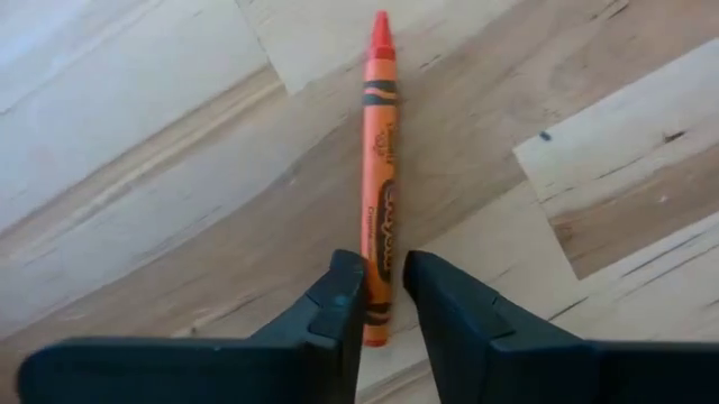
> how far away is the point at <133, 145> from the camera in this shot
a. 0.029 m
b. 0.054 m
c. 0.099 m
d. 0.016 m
c
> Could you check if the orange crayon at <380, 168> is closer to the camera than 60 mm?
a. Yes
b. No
b
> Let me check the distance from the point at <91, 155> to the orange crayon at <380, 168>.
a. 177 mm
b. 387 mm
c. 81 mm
c
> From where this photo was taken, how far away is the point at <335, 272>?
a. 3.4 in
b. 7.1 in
a
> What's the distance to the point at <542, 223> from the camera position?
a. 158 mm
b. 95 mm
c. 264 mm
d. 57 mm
b
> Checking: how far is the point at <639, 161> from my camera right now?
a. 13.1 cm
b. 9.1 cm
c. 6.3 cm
b
